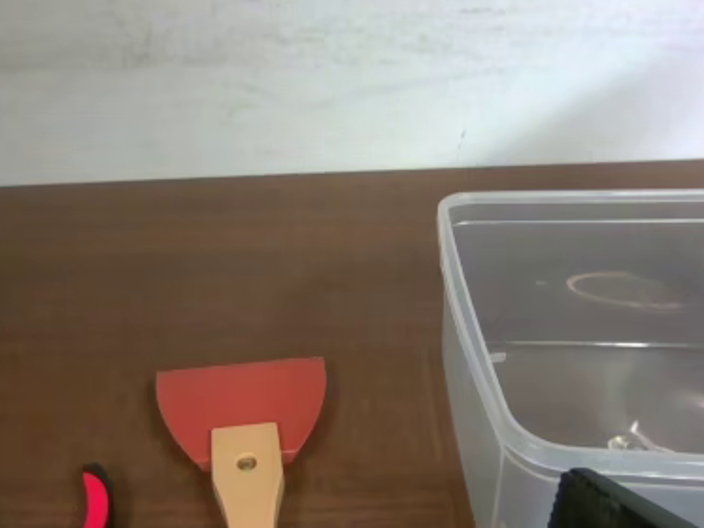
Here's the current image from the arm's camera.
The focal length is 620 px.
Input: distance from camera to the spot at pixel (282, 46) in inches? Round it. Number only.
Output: 22
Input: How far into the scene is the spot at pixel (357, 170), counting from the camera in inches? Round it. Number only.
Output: 25
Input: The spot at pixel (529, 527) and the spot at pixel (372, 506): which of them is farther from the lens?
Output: spot at pixel (372, 506)
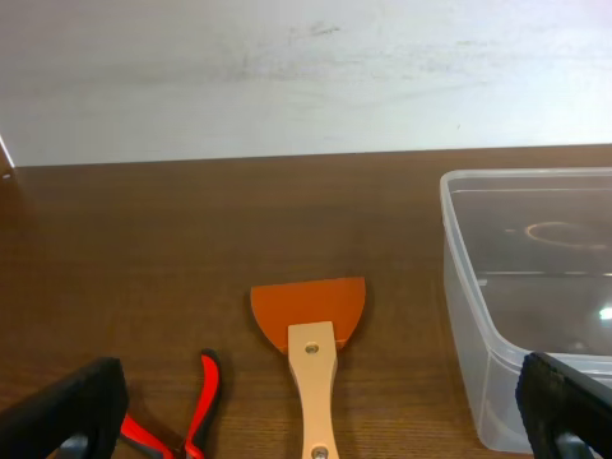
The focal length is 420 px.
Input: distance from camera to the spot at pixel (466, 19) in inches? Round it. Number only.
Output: 20
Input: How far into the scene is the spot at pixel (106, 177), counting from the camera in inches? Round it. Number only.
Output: 25
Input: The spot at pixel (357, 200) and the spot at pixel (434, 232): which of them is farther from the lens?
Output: spot at pixel (357, 200)
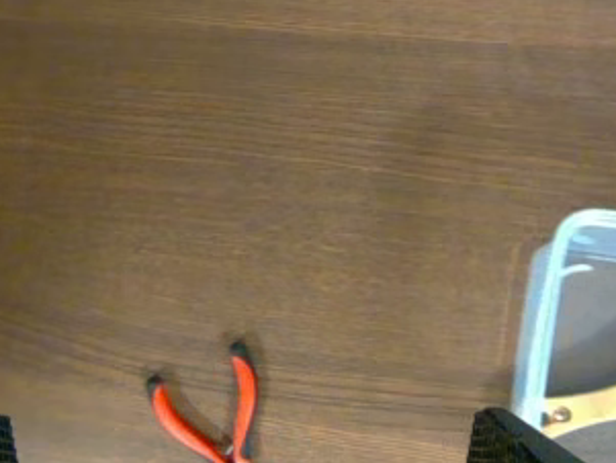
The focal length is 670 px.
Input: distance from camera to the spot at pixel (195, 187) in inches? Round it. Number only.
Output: 19
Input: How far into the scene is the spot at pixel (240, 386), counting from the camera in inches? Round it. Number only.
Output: 18
